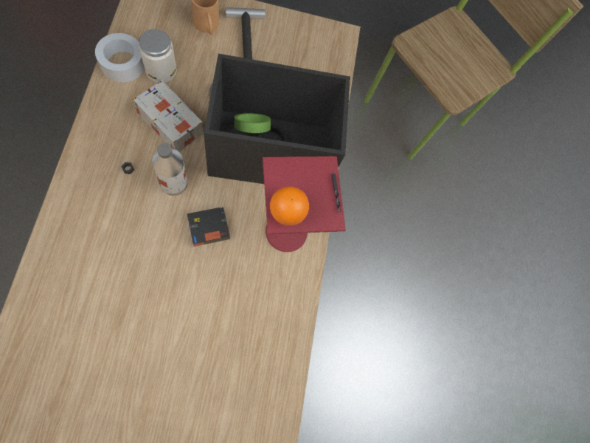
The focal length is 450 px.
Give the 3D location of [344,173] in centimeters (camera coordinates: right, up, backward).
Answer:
(24.4, 24.0, -224.4)

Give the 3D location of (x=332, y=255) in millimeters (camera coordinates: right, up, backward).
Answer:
(174, -156, -2104)

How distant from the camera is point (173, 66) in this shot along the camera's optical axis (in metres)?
1.169

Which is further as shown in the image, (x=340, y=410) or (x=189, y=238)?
(x=340, y=410)

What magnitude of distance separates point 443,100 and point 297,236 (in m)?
1.144

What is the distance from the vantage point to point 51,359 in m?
0.958

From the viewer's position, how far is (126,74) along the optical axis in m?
1.160

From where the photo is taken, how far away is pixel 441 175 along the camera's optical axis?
2322 mm

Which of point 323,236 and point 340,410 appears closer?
point 323,236

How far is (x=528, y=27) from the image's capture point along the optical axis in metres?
1.842

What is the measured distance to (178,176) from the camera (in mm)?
1022

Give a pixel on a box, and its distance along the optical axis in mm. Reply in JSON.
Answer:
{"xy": [169, 116], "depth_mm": 1103}

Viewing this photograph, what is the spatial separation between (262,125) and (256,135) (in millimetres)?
69

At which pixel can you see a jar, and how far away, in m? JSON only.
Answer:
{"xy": [158, 55], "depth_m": 1.095}

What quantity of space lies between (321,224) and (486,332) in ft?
5.182

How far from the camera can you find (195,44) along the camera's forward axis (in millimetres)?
1251

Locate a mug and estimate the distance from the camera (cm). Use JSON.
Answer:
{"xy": [206, 15], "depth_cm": 120.7}

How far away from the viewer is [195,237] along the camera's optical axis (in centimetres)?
105.7

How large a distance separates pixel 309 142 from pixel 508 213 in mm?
1536

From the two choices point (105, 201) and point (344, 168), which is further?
point (344, 168)
